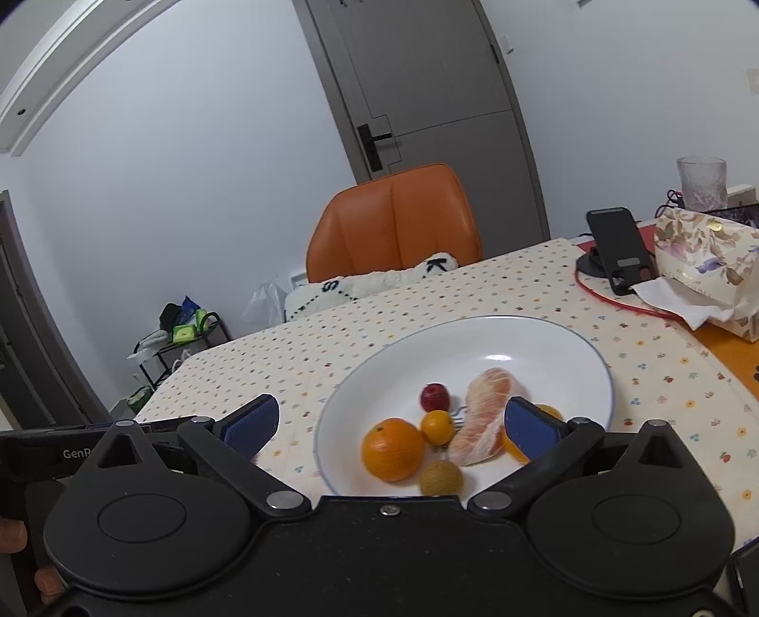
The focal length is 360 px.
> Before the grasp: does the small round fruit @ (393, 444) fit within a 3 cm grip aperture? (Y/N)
N
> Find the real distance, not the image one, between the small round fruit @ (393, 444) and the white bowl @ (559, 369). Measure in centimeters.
About 13.3 cm
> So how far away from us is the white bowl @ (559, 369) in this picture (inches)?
About 9.4 in
